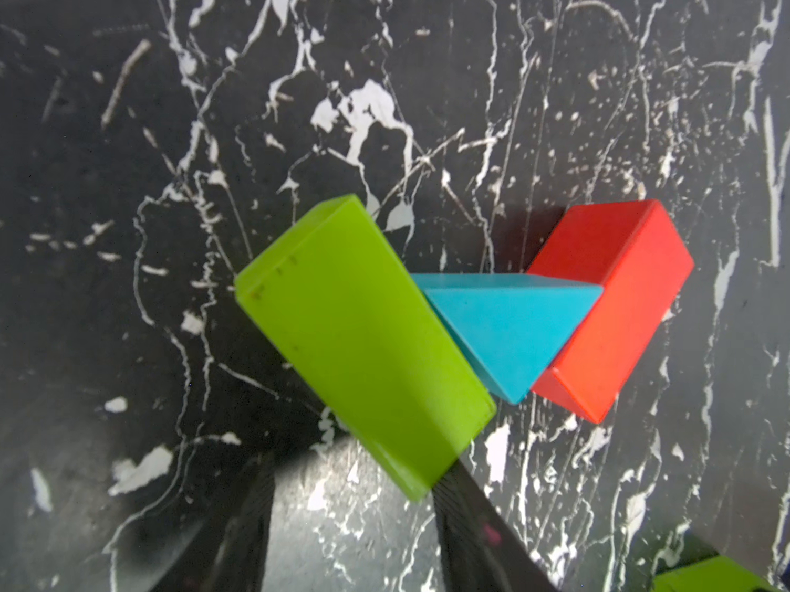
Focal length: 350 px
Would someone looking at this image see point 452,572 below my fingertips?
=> Yep.
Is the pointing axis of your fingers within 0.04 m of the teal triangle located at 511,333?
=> nope
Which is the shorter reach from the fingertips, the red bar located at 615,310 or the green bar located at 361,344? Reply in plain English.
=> That would be the green bar.
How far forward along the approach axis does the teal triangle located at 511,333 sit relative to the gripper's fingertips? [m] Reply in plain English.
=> Still 0.005 m.
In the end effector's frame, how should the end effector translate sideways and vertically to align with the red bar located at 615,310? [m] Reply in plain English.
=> It's 0.070 m right and 0.036 m up in the gripper's frame.
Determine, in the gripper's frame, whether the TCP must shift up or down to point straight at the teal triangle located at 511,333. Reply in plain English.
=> It's up in the gripper's frame.
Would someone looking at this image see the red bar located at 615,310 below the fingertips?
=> Nope.
